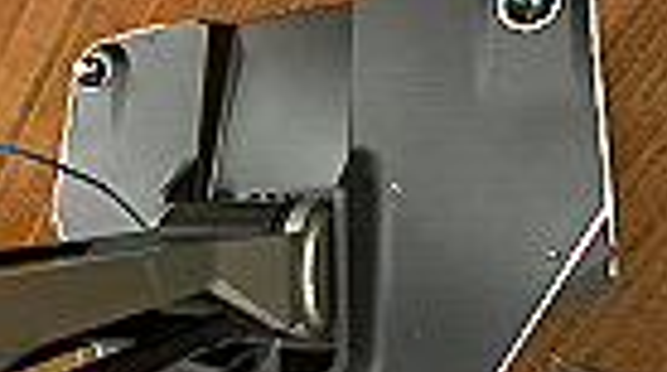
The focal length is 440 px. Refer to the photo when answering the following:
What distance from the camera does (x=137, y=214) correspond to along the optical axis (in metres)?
0.513

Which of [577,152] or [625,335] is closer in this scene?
[577,152]

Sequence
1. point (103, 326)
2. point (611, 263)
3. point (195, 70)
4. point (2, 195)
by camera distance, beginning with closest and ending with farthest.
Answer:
point (103, 326)
point (611, 263)
point (195, 70)
point (2, 195)

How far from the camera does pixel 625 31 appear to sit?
0.581 m

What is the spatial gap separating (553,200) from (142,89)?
1.611 ft

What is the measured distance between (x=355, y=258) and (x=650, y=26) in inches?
20.48

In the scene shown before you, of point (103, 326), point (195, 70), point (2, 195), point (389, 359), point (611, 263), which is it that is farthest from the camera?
point (2, 195)

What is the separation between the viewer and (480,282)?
15.19 inches

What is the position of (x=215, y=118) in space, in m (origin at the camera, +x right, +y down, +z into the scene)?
(-0.144, -0.083, 0.535)

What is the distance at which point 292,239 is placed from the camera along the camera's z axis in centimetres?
35.4

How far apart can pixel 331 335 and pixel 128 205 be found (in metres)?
0.295

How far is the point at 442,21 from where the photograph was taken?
419 millimetres

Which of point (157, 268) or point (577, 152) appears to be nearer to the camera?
point (157, 268)

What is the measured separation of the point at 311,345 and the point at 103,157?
37.0 cm

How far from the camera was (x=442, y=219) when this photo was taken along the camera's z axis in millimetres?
400

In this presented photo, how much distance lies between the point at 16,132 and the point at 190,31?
71.6 cm

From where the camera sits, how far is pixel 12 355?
6.83 inches

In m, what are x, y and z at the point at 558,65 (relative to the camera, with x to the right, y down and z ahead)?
(0.199, -0.107, 0.377)

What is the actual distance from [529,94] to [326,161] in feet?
0.700

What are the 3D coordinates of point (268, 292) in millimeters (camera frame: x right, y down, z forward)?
(-48, 78, 323)

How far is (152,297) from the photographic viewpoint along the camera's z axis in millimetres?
226

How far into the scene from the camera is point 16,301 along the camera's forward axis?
0.580 ft

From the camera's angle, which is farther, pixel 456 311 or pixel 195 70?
pixel 195 70
